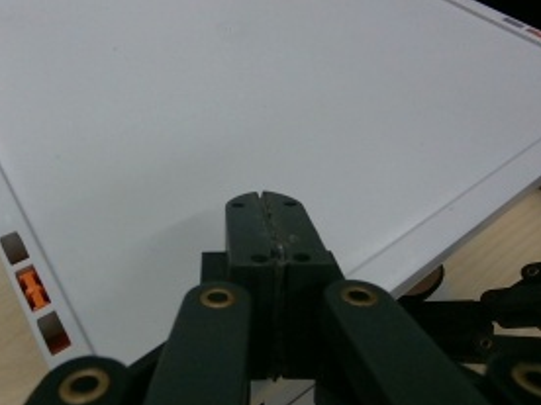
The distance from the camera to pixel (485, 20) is 22 centimetres.
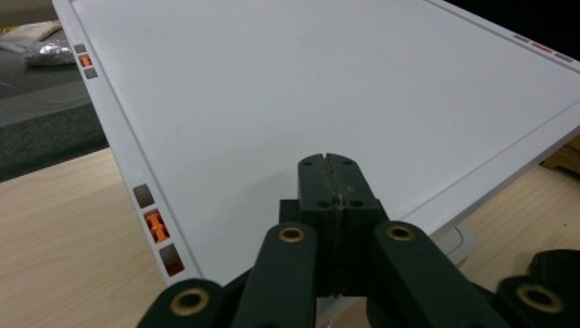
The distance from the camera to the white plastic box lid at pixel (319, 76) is 17 centimetres.
